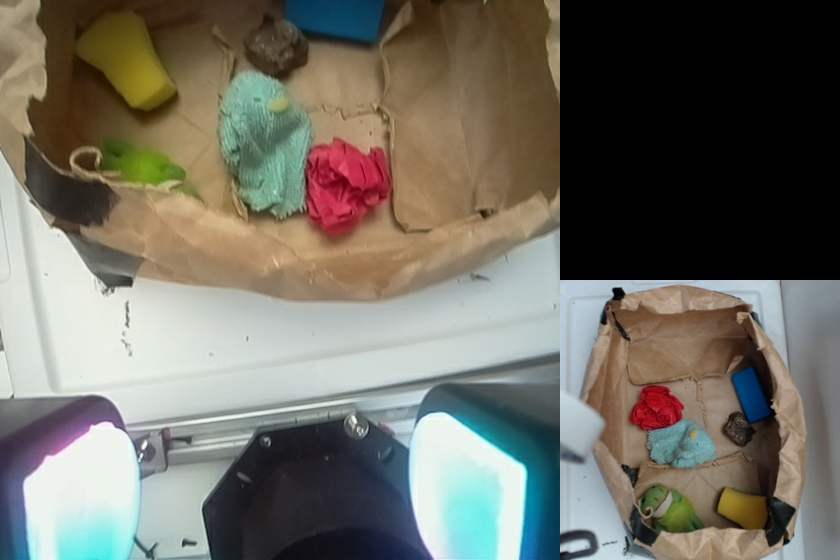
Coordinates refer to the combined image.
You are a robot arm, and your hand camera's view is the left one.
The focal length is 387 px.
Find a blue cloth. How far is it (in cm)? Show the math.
Pixel: (264, 145)
Edge pixels: (258, 212), (270, 76)
Apparent span = sqrt((270 - 258)^2 + (212 - 76)^2) = 137 px
Physical span ≈ 7.6 cm
Depth = focal length * physical span / apparent span = 387 * 7.6 / 137 = 21.5 cm
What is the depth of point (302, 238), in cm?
25.5
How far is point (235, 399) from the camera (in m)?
0.262
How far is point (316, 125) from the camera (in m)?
0.256
